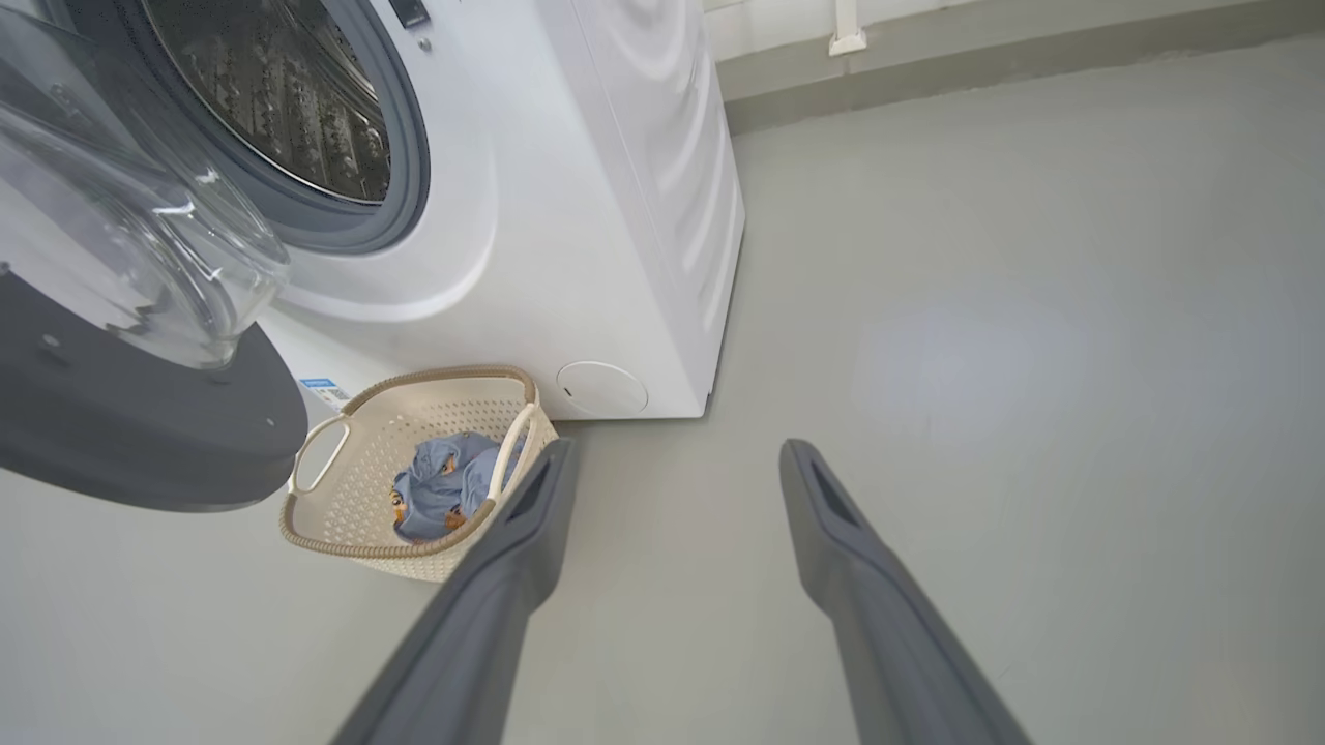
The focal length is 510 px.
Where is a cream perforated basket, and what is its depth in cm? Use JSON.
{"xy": [430, 405], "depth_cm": 65.2}
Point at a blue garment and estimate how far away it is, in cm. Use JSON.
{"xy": [435, 493], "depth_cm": 56.4}
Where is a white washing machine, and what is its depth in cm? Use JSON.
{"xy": [471, 148], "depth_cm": 39.2}
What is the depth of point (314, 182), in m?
0.545
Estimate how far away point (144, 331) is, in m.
0.324
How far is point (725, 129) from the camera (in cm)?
72.7
